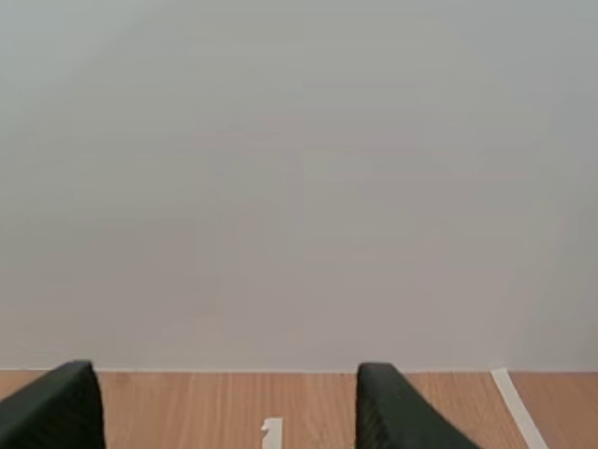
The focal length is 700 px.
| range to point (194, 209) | 47.9 cm |
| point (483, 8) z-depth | 43.4 cm |
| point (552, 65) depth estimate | 44.6 cm |
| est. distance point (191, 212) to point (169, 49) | 11.1 cm |
